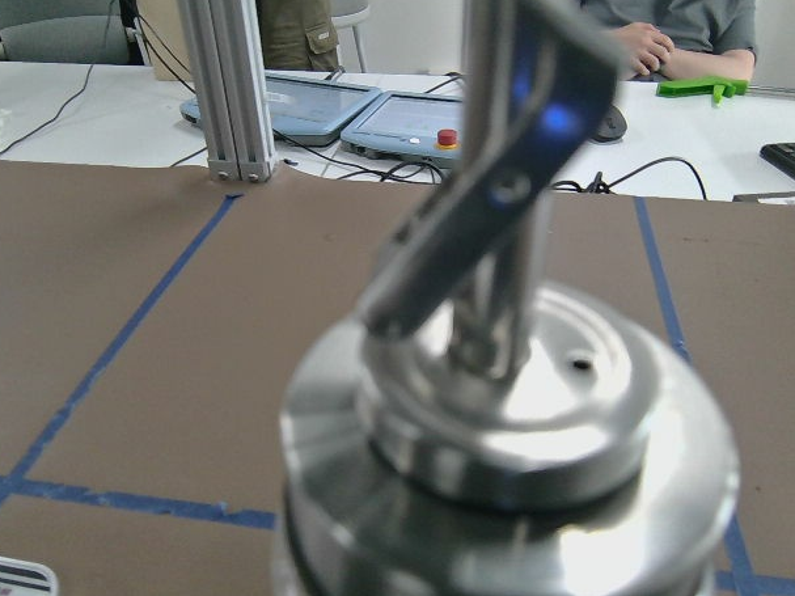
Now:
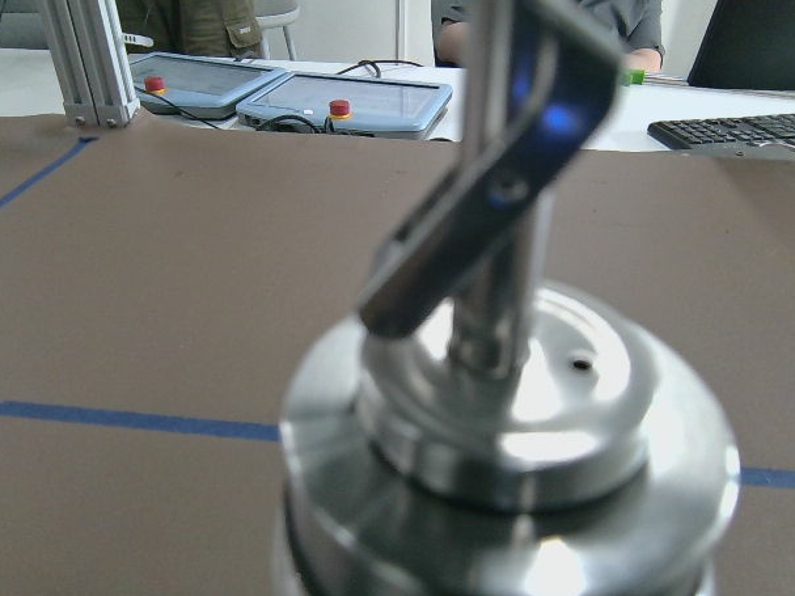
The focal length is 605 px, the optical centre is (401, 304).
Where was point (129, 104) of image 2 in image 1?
[270, 159]
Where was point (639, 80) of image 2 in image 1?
[742, 91]
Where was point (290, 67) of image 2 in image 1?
[384, 86]
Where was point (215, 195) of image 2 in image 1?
[371, 262]
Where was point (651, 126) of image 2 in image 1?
[764, 149]
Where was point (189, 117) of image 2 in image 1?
[294, 144]
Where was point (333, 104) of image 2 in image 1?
[441, 134]
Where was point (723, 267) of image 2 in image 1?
out of view
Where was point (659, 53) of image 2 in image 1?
[753, 54]
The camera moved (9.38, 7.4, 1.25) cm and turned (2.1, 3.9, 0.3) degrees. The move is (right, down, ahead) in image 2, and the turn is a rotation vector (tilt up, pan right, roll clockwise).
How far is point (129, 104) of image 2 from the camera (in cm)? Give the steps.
Match in image 1: (270, 159)
Lens distortion: small
Corrected for the turn = (270, 159) rotated by (-2.1, -3.9, -0.3) degrees = (227, 181)
Disparity in x = 227 - 129 = 98 px
Pixels from centre = 227 - 401 = -174 px
Depth = (focal length × move right - pixels from centre × move ahead) / disparity = (605 × 9.38 - (-174) × 1.25) / 98 = (5674.9 - (-217.5)) / 98 = 5892.4 / 98 = 60.1 cm
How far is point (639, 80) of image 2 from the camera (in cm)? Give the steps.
Match in image 1: (742, 91)
Lens distortion: small
Corrected for the turn = (742, 91) rotated by (-2.1, -3.9, -0.3) degrees = (685, 121)
Disparity in x = 685 - 639 = 46 px
Pixels from centre = 685 - 401 = 284 px
Depth = (focal length × move right - pixels from centre × move ahead) / disparity = (605 × 9.38 - 284 × 1.25) / 46 = (5674.9 - 355) / 46 = 5319.9 / 46 = 115.6 cm
